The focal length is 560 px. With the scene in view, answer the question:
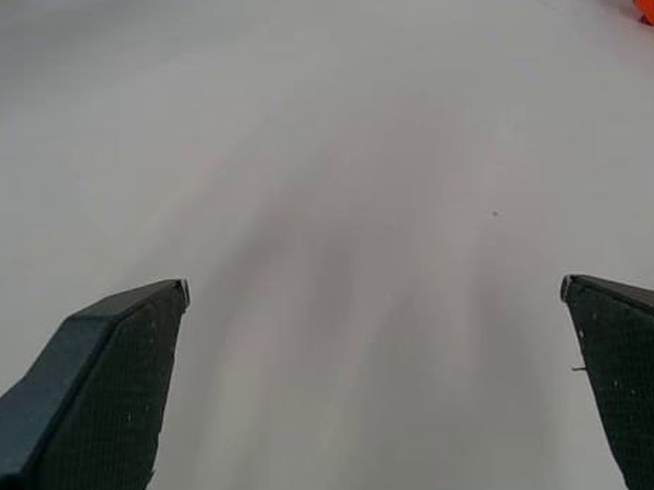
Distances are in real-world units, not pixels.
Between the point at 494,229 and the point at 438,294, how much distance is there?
4.3 centimetres

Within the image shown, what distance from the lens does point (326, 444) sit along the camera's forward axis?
0.457 feet

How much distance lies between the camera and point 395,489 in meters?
0.131

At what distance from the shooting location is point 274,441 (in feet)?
0.456

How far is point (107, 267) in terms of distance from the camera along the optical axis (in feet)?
0.556

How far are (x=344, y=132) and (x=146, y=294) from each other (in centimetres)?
16.3

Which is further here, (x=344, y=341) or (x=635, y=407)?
(x=344, y=341)

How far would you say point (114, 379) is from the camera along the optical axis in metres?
0.072

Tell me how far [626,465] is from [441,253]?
0.118 m

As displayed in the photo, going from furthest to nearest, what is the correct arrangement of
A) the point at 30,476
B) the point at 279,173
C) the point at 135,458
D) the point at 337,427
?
the point at 279,173 → the point at 337,427 → the point at 135,458 → the point at 30,476

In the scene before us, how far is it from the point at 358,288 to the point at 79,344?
115mm

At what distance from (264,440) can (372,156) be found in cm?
12.9

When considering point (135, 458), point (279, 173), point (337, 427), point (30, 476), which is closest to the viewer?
point (30, 476)

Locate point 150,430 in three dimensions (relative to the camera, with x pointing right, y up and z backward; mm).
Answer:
(-26, -28, -84)

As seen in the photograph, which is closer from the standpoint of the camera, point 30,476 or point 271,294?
point 30,476

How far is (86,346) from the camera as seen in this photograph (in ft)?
0.230

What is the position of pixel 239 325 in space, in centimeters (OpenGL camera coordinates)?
(-2.5, -2.3, -16.3)

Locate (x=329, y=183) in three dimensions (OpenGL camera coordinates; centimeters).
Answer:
(0.1, 2.4, -21.3)

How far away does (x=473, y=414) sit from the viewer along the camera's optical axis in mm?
146

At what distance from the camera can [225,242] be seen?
18.4 cm

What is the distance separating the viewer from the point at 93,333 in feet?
0.238

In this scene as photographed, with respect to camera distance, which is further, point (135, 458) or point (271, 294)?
point (271, 294)

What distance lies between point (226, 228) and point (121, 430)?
0.120 m
